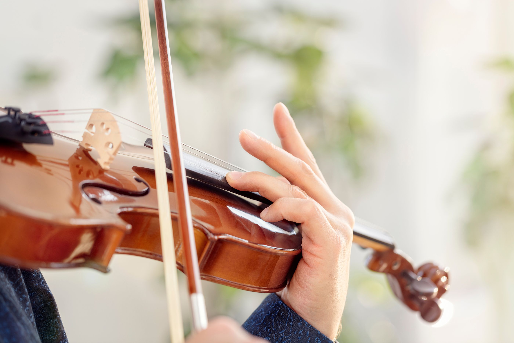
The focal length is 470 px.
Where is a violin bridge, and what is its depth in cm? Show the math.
Location: (102, 136)
Opposite edges: (98, 108), (106, 170)
Span in pixels = sqrt((106 - 98)^2 + (170 - 108)^2) = 63 px
Physical span ≈ 3.4 cm
Depth = focal length * physical span / span in pixels = 470 * 3.4 / 63 = 25.4 cm
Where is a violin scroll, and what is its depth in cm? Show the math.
Location: (413, 282)
Opposite edges: (374, 252), (442, 309)
Span in pixels = sqrt((442 - 374)^2 + (309 - 252)^2) = 89 px
Physical span ≈ 6.5 cm
Depth = focal length * physical span / span in pixels = 470 * 6.5 / 89 = 34.3 cm
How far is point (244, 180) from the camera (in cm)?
26.2
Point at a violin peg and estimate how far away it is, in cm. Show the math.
Location: (436, 276)
Opposite edges: (423, 265), (449, 288)
Span in pixels = sqrt((449 - 423)^2 + (288 - 265)^2) = 35 px
Physical span ≈ 2.6 cm
Depth = focal length * physical span / span in pixels = 470 * 2.6 / 35 = 34.9 cm
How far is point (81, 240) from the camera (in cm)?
19.5
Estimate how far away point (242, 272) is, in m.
0.241
